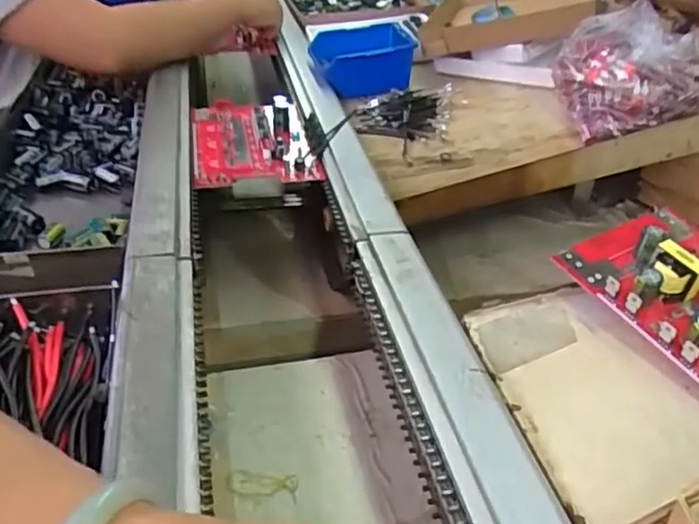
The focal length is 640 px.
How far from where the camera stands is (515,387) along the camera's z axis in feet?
1.329

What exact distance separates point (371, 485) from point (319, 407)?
0.278ft

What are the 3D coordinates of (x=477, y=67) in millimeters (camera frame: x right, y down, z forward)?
(176, -268, 865)

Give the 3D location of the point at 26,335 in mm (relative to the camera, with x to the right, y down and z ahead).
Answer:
(-230, 52, 464)

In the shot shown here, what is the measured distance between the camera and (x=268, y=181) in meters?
0.799

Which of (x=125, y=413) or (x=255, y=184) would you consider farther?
(x=255, y=184)

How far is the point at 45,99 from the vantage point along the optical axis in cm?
85.4

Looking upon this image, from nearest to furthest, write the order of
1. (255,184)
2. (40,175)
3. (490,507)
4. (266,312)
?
(490,507)
(266,312)
(40,175)
(255,184)

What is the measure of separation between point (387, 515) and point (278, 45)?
0.776 m

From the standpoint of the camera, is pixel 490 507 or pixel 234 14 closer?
pixel 490 507

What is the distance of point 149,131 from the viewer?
0.778m

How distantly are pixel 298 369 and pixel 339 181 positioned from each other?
0.197 metres

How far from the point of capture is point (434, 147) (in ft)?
2.368

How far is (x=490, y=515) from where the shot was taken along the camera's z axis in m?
0.329

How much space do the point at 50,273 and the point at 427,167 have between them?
38.5 centimetres

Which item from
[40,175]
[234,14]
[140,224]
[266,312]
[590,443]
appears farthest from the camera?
[234,14]

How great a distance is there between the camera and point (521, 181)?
657 millimetres

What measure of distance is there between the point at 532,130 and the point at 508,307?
0.358m

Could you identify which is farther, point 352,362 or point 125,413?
point 352,362

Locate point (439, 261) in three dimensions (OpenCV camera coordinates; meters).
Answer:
(0.104, -0.001, 0.736)

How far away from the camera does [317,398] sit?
1.756ft

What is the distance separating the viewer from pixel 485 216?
29.60 inches

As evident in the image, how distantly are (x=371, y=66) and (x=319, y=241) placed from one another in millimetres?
263
